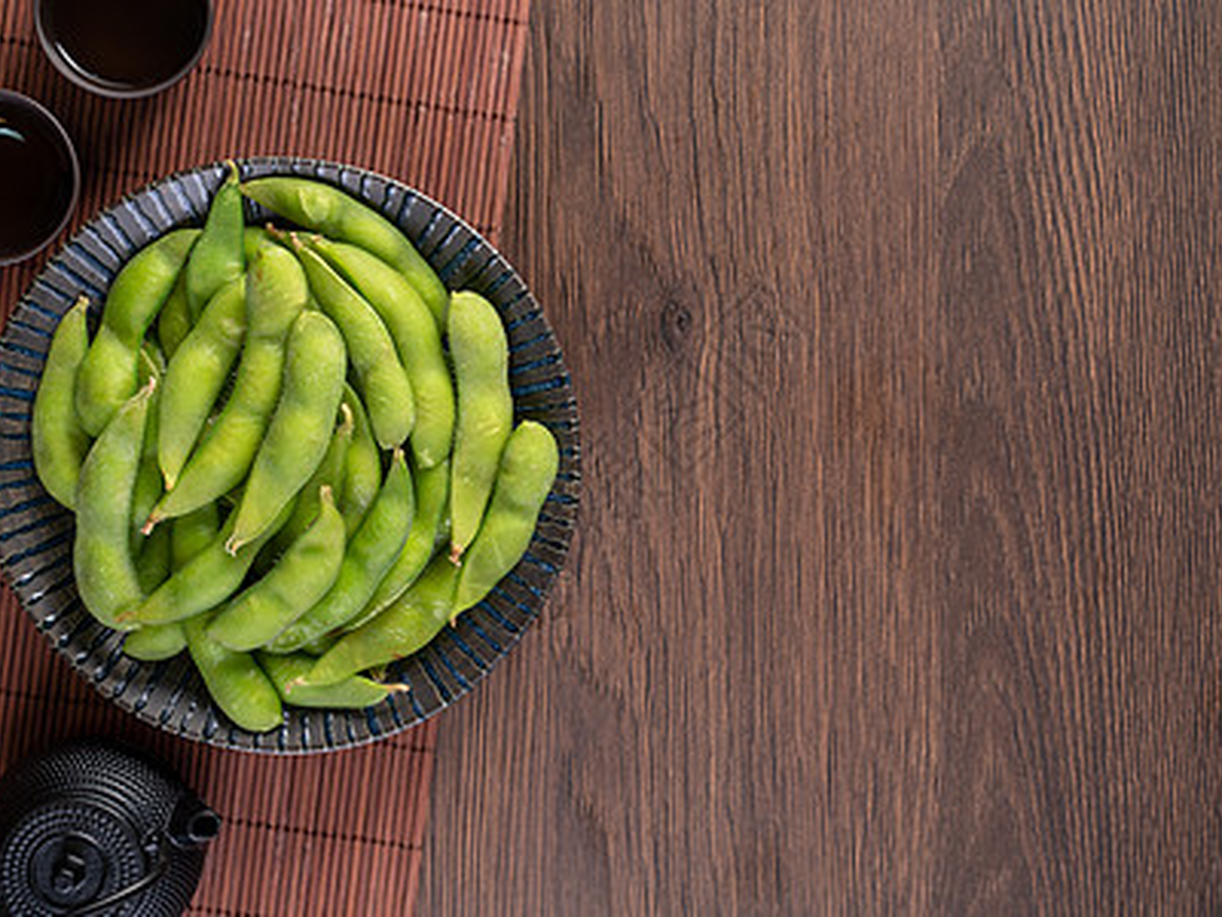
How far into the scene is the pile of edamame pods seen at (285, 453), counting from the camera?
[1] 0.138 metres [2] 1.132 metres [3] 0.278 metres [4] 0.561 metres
[4] 0.561 metres

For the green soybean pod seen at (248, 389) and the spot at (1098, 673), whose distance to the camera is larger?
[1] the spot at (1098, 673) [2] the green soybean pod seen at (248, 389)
[1] the spot at (1098, 673)

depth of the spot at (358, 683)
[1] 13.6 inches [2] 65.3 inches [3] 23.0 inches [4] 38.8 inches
[3] 23.0 inches

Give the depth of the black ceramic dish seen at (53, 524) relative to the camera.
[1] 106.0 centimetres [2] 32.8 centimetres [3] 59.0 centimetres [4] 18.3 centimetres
[3] 59.0 centimetres

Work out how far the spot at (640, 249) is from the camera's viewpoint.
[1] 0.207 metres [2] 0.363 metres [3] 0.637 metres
[3] 0.637 metres

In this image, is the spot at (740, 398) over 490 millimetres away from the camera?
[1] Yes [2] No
[1] Yes

